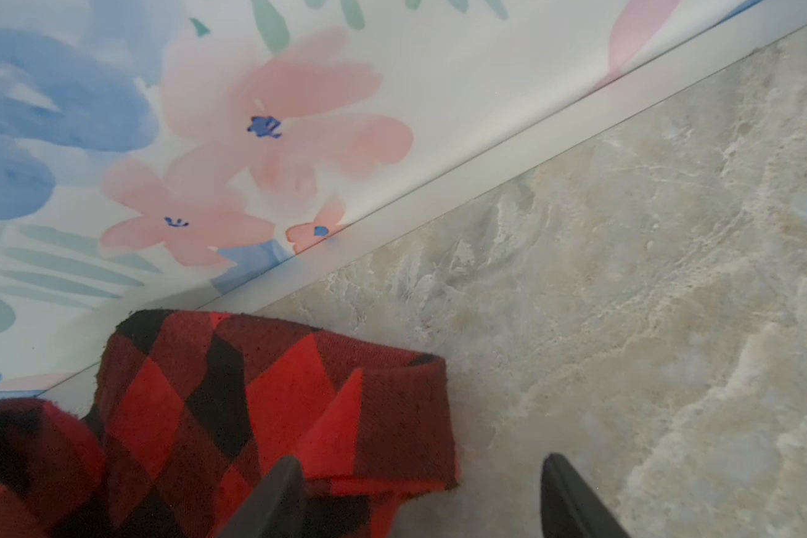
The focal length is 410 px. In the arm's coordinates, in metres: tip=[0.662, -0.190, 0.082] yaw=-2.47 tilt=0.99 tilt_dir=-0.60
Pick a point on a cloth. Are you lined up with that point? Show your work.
Cloth: pixel (224, 424)
Spot straight below the gripper: (487, 469)
Error right in the picture: about -0.094 m
Error up in the picture: about 0.016 m
Picture right, in the arm's axes = (cos(yaw), sin(yaw)) = (cos(-2.47), sin(-2.47)) = (-0.783, -0.622)
Picture up, in the arm's axes = (-sin(yaw), cos(yaw)) = (0.622, -0.783)
Move = error right * picture right + error up * picture up = -0.094 * (-0.783, -0.622) + 0.016 * (0.622, -0.783) = (0.084, 0.046) m
Goal = tip + move = (0.662, -0.190) + (0.084, 0.046) = (0.746, -0.144) m
Distance to move = sqrt(0.084^2 + 0.046^2) = 0.096 m
Lined up (within 0.02 m)? 0.096 >= 0.02, so no
